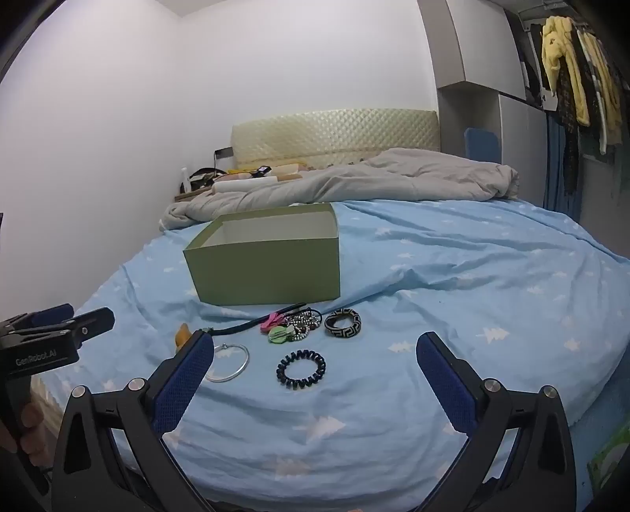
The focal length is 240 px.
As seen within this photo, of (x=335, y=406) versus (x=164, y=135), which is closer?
(x=335, y=406)

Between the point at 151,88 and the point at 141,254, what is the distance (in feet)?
4.778

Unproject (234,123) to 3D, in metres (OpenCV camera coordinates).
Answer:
(-0.677, -1.207, 1.772)

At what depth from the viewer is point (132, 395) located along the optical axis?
5.2cm

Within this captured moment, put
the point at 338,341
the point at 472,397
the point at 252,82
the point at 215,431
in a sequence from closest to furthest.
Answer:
the point at 472,397 → the point at 215,431 → the point at 338,341 → the point at 252,82

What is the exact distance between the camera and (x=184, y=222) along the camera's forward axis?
2.841 feet

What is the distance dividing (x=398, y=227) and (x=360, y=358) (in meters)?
0.458

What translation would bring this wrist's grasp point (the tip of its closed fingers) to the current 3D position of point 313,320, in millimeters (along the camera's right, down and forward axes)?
(-1, 43, 202)

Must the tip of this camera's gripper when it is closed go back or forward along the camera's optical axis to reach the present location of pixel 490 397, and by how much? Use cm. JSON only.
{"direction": "back", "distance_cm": 7.8}

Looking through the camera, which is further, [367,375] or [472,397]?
[367,375]

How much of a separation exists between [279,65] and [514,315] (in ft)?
7.444

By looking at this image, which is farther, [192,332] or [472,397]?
[192,332]

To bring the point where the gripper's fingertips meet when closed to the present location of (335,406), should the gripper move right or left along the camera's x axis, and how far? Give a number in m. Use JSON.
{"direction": "right", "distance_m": 0.021}

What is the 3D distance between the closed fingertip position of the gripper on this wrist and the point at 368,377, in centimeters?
14.8

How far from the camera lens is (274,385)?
0.239 m

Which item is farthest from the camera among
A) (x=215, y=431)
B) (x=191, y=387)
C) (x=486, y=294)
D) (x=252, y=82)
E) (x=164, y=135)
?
(x=252, y=82)

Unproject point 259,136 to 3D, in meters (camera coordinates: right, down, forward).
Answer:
(-0.441, -1.047, 1.775)

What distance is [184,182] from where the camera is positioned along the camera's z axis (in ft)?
5.464

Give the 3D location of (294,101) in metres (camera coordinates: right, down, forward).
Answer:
(-0.153, -1.352, 1.702)

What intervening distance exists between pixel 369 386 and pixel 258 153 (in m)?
1.977

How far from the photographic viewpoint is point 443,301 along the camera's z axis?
0.334 meters

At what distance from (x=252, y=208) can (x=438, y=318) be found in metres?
0.762

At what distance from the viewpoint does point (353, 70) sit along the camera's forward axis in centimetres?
156.2

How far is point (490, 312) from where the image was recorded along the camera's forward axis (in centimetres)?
28.5

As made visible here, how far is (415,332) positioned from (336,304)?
0.123 m

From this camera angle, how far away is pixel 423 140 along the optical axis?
1.726m

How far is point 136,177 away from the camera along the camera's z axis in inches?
46.03
